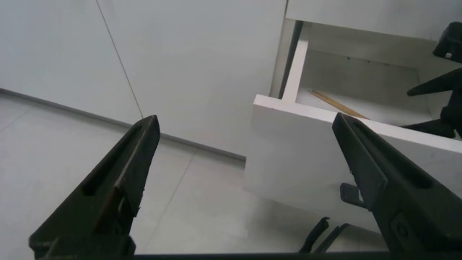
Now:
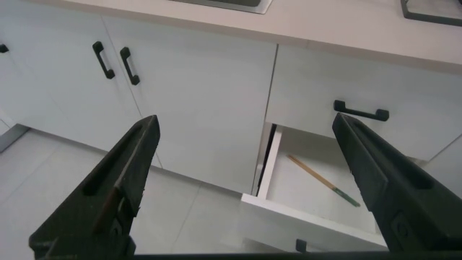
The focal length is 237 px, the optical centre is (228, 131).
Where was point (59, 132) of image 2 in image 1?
[22, 86]
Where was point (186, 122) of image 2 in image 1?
[170, 37]
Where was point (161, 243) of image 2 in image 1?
[143, 220]
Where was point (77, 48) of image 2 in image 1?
out of view
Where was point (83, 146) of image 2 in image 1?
[56, 110]
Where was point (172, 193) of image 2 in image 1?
[160, 161]
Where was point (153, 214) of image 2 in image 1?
hidden
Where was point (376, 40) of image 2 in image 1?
out of view
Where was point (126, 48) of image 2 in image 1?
out of view
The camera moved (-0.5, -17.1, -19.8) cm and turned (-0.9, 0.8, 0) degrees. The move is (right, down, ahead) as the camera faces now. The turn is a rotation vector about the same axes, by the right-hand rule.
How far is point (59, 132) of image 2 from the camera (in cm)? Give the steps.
Same point in image 1: (22, 86)
Lens distortion: small
With the camera's turn undone = (22, 86) rotated by (0.9, -0.8, 0) degrees = (15, 82)
Parallax in y = 82 - 132 = -50 px
Pixels from centre = 82 - 131 = -49 px
Depth = (focal length * move down - pixels from centre * move ahead) / parallax = (237 * (-17.1) - (-49) * (-19.8)) / (-50) = (-4052.7 - 970.2) / (-50) = -5022.9 / (-50) = 100.5 cm
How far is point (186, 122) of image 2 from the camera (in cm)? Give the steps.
Same point in image 1: (170, 37)
Lens distortion: small
With the camera's turn undone = (170, 37) rotated by (0.9, -0.8, 0) degrees = (166, 32)
Parallax in y = 32 - 122 = -90 px
Pixels from centre = 32 - 131 = -99 px
Depth = (focal length * move down - pixels from centre * move ahead) / parallax = (237 * (-17.1) - (-99) * (-19.8)) / (-90) = (-4052.7 - 1960.2) / (-90) = -6012.9 / (-90) = 66.8 cm
